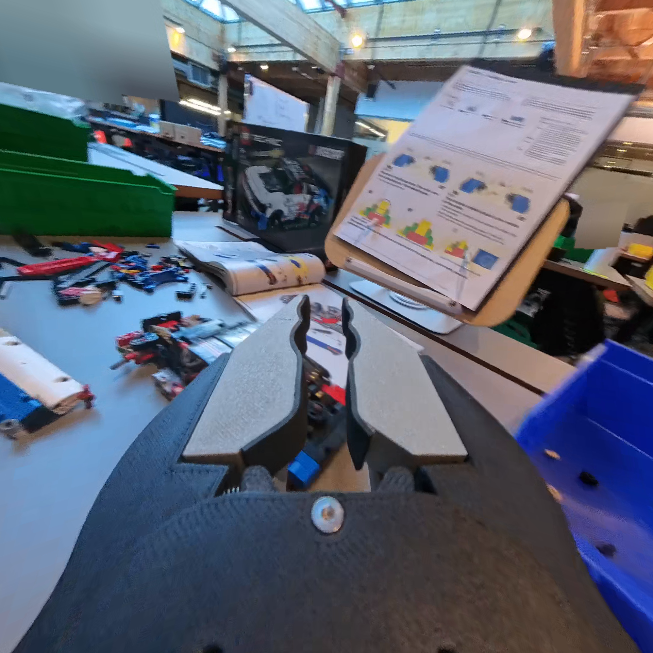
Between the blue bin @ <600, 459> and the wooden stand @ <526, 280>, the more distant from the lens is the wooden stand.
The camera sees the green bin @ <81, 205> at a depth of 0.493 m.
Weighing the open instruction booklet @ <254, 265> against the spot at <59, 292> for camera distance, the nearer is the spot at <59, 292>.
